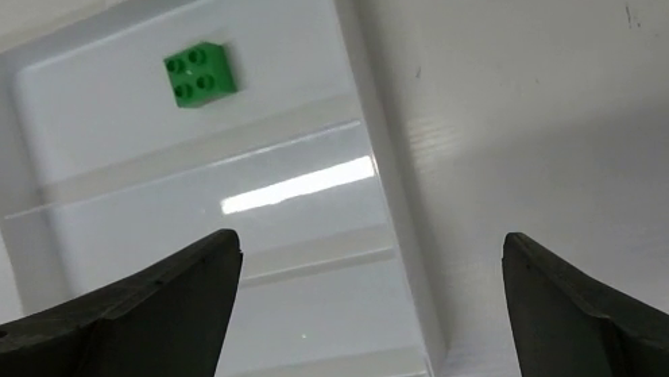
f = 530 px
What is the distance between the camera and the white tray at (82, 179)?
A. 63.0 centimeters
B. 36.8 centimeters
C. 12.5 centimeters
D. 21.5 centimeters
B. 36.8 centimeters
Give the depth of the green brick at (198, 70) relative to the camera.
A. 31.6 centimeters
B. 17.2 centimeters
A. 31.6 centimeters
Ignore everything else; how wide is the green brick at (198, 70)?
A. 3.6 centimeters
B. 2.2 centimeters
A. 3.6 centimeters
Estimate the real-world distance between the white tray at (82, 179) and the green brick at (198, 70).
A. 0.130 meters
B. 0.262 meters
A. 0.130 meters
